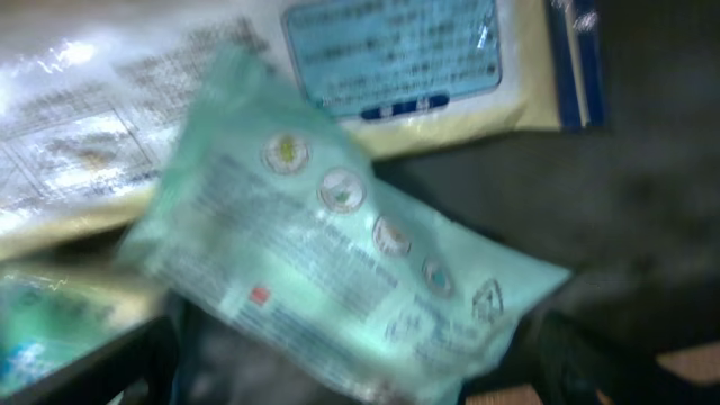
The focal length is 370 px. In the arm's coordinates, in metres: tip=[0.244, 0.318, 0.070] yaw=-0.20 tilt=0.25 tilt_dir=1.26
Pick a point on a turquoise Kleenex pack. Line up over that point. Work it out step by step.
Turquoise Kleenex pack: pixel (318, 259)
Going straight down, the gripper lands at: (356, 304)
Error right in the picture ≈ -0.012 m
Error up in the picture ≈ 0.014 m
Picture right, in the arm's axes = (cos(yaw), sin(yaw)) = (cos(-0.20), sin(-0.20)) = (0.980, -0.199)
Picture up, in the arm's axes = (-sin(yaw), cos(yaw)) = (0.199, 0.980)
Move = error right × picture right + error up × picture up = -0.012 × (0.980, -0.199) + 0.014 × (0.199, 0.980) = (-0.009, 0.016) m
Goal = tip + move = (0.244, 0.318) + (-0.009, 0.016) = (0.235, 0.334) m
Length of the move = √((-0.009)² + 0.016²) = 0.018 m
Lined up before the move (within 0.02 m)? 0.018 < 0.02, so yes
